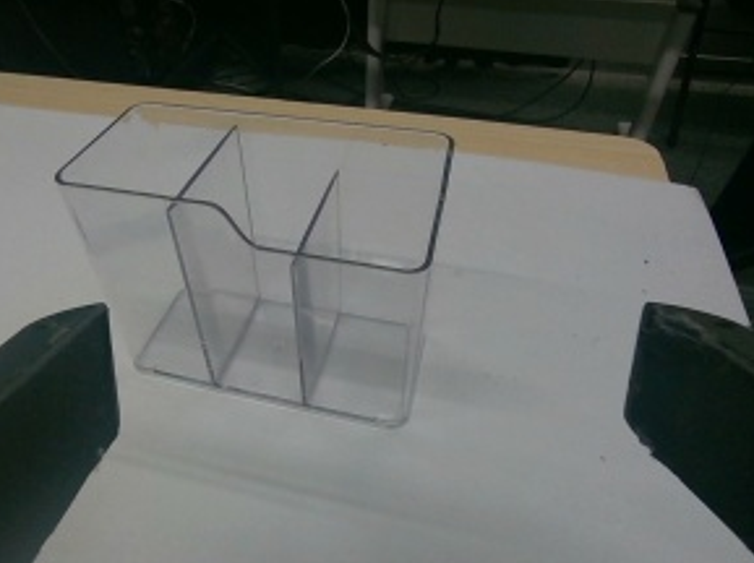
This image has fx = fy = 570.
The organizer @ [259, 217] measures 12.5 centimeters across.
The depth of the organizer @ [259, 217] is 25.2 centimeters.
